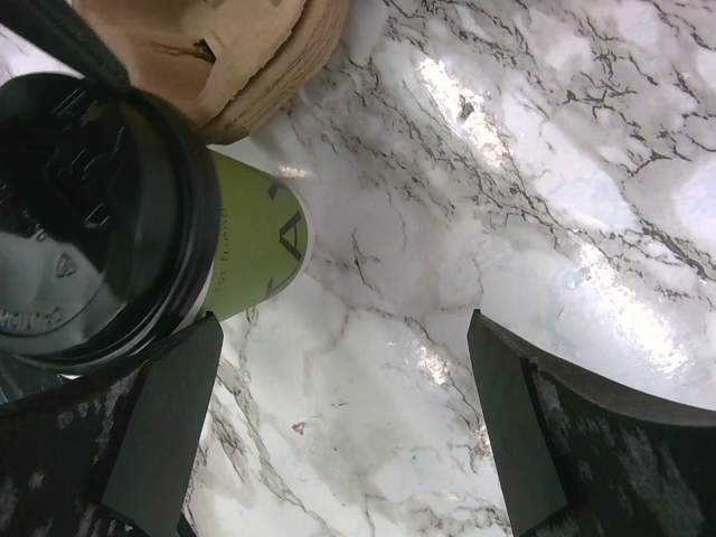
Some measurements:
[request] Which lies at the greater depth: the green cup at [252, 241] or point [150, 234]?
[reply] I'd go with the green cup at [252, 241].
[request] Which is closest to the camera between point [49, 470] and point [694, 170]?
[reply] Point [49, 470], by the look of it.
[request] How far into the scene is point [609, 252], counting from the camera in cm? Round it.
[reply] 18 cm.
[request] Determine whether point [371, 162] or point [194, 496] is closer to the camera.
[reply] Should be point [371, 162].
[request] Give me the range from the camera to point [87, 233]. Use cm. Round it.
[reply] 11 cm from the camera.
